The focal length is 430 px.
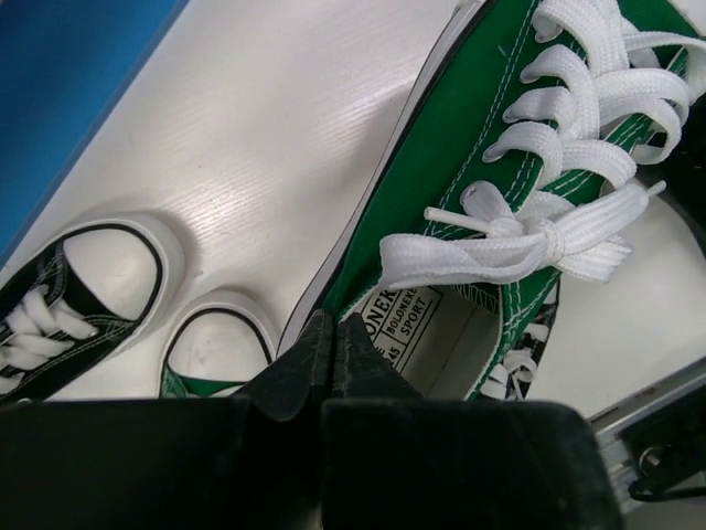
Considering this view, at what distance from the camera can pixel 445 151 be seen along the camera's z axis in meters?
0.14

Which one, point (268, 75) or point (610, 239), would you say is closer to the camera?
point (610, 239)

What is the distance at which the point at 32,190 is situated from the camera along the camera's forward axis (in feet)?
0.98

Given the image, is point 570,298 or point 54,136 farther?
point 570,298

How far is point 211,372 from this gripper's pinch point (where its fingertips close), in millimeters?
183

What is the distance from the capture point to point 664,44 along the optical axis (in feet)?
0.46

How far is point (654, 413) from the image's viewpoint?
1.251ft

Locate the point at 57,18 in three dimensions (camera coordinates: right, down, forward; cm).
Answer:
(-19.8, -16.8, 28.4)

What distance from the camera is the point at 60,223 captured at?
310mm

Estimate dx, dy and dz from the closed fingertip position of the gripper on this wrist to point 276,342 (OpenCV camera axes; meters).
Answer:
(-0.055, 0.038, 0.180)

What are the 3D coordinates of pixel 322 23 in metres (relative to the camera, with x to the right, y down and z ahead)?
(-0.024, -0.178, 0.308)

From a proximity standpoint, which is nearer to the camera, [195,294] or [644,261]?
[195,294]

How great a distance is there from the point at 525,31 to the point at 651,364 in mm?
356

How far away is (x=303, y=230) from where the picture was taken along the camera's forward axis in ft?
1.08

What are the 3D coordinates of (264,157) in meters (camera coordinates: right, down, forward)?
(-0.068, -0.084, 0.318)

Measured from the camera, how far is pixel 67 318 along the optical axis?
0.888 feet

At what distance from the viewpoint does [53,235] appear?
31.1 centimetres

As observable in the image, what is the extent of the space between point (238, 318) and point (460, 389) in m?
0.20

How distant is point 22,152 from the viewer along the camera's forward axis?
29.3cm

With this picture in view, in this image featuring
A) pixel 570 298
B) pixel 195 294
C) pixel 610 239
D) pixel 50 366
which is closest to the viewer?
pixel 610 239

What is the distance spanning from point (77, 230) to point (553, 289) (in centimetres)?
34.0

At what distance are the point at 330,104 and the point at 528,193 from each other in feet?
0.76

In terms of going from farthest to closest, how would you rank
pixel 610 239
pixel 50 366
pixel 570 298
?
pixel 570 298 → pixel 50 366 → pixel 610 239

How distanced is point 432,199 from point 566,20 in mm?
68

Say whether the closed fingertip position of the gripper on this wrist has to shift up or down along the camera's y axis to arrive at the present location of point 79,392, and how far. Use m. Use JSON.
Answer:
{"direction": "down", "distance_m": 0.077}

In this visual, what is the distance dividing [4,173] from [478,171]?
0.32 metres

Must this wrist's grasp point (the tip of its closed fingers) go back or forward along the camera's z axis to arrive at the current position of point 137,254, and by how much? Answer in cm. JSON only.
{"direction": "forward", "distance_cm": 13.1}
